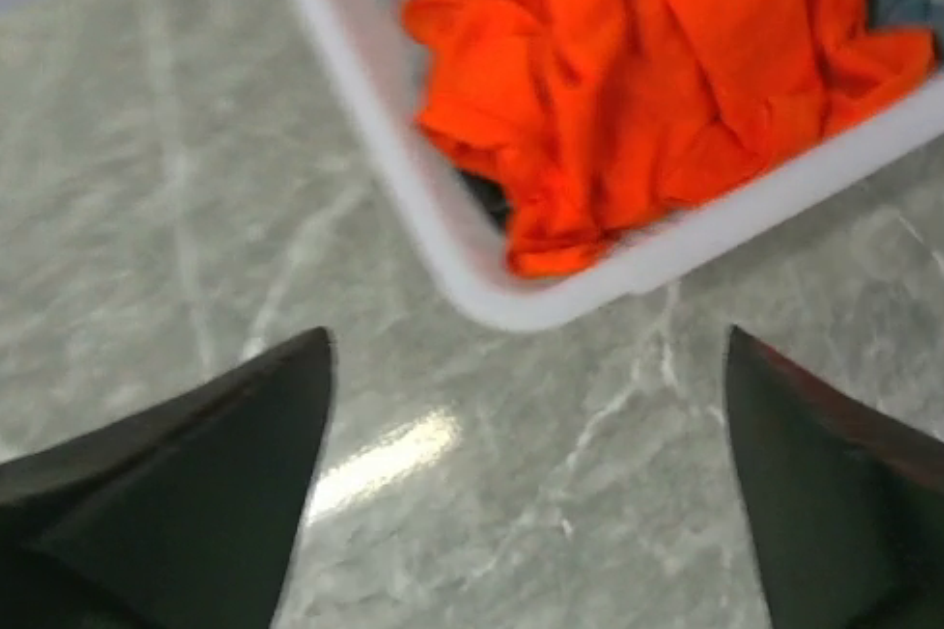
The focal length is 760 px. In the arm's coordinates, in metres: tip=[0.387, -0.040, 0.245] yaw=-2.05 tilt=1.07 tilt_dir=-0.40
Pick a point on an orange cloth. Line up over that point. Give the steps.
Orange cloth: at (641, 14)
Where the gripper would land: (615, 383)
Offset right in the picture ≈ 0.021 m
Offset up in the picture ≈ 0.155 m
Picture right, in the arm's axes = (cos(yaw), sin(yaw)) = (cos(-2.05), sin(-2.05)) = (-0.461, -0.887)
Picture up, in the arm's axes = (-sin(yaw), cos(yaw)) = (0.887, -0.461)
Move = offset right · picture right + offset up · picture up = 0.021 · (-0.461, -0.887) + 0.155 · (0.887, -0.461) = (0.128, -0.090) m
New position = tip + move = (0.387, -0.040) + (0.128, -0.090) = (0.515, -0.130) m
Distance to move = √(0.128² + (-0.090)²) = 0.156 m
Lined up before moving (within 0.02 m)? 0.156 ≥ 0.02, so no
